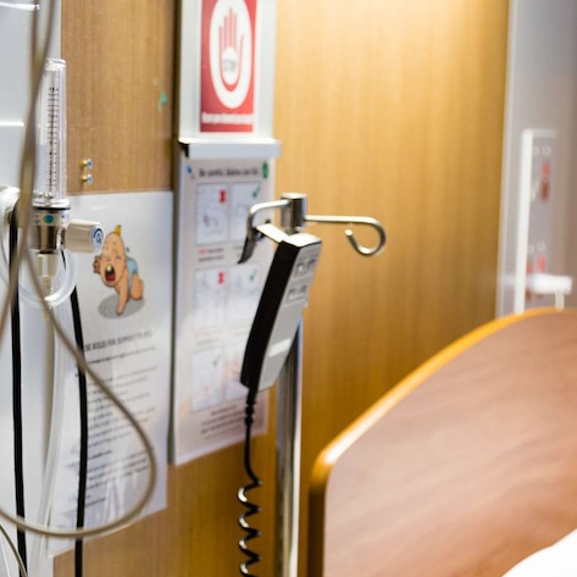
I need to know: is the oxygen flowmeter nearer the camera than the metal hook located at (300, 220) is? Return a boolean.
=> true
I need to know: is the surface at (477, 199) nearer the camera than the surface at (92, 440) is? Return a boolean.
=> false
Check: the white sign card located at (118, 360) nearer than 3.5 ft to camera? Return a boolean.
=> false
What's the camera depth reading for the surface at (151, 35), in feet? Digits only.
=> 5.3
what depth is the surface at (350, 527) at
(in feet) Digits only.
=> 5.4
